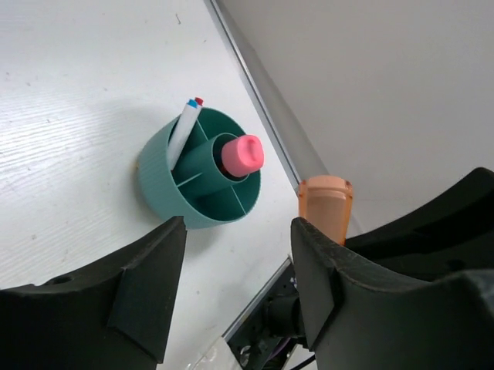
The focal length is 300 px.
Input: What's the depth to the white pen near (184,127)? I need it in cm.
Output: 34.9
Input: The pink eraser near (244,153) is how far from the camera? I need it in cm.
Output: 32.8
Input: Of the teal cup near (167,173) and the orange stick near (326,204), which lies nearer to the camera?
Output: orange stick
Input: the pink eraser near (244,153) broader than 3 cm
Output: yes
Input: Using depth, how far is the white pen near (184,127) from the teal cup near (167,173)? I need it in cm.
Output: 6.1
